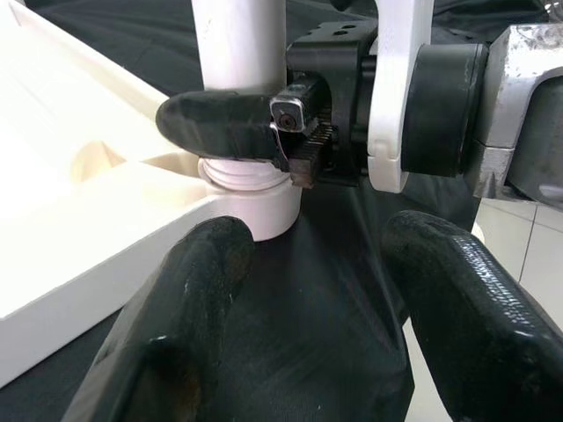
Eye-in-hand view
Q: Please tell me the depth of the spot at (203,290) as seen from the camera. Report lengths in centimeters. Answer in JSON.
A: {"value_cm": 6.5}
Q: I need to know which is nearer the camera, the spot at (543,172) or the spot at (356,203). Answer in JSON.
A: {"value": "spot at (543,172)"}
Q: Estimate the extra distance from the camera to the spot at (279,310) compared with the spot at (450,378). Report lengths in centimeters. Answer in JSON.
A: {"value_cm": 9.2}
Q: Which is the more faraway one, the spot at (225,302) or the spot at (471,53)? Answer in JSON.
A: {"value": "spot at (471,53)"}
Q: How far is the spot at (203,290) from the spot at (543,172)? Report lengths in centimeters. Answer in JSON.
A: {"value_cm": 9.2}
